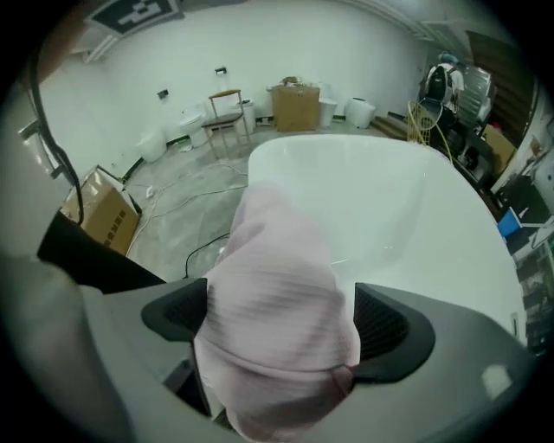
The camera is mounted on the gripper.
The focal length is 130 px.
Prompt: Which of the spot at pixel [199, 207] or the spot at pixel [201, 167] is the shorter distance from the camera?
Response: the spot at pixel [199, 207]

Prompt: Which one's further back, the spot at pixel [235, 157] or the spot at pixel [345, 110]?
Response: the spot at pixel [345, 110]

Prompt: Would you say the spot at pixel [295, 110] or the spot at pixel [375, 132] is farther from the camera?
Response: the spot at pixel [375, 132]

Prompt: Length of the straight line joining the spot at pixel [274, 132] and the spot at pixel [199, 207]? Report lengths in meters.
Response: around 1.55 m

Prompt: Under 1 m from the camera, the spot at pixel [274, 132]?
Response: no

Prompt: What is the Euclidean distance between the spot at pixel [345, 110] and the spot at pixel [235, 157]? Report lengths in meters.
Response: around 2.42 m

